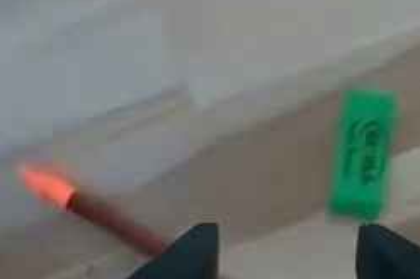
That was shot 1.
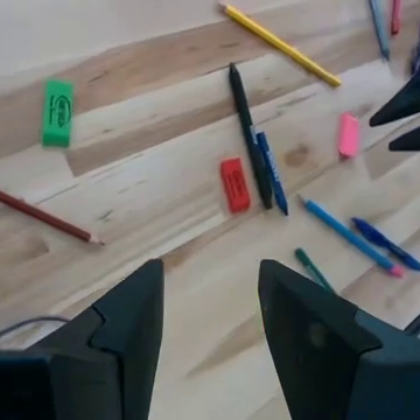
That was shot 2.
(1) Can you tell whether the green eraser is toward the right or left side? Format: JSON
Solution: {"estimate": "left"}
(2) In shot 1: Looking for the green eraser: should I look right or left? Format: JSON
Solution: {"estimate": "right"}
